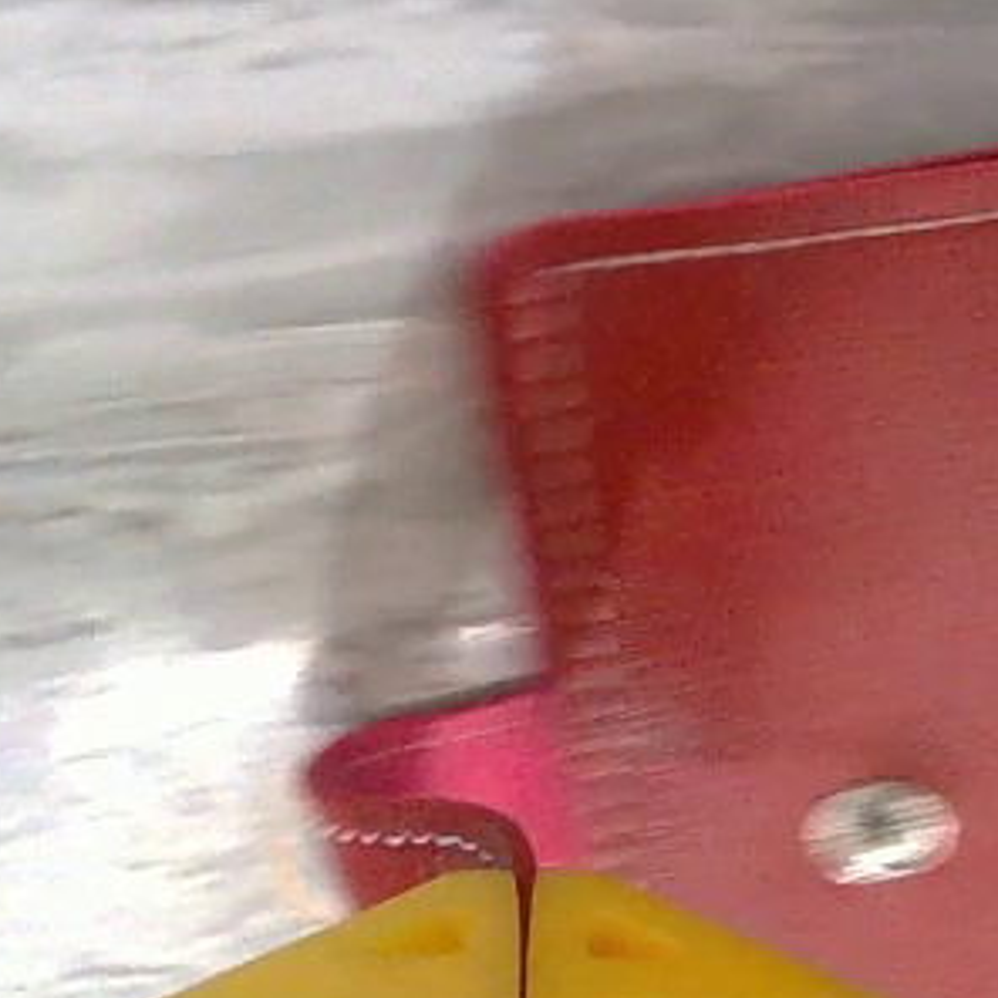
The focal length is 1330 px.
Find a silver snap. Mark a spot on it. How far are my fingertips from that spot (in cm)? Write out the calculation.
Where the fingertips would meet: pixel (520, 951), depth ≈ 9.3 cm
Silver snap: pixel (878, 831), depth ≈ 11.3 cm
Forward = object depth − fingertip depth = 11.3 − 9.3 = 2.0 cm
Right of the fingertips ≈ 3.1 cm
Down from the fingertips ≈ -0.3 cm
Straight-line distance = √(forward² + right² + down²) = √(2.0² + 3.1² + (-0.3)²) = 3.7 cm
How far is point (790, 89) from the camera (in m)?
0.105
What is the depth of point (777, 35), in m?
0.103
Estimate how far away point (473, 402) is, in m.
0.110
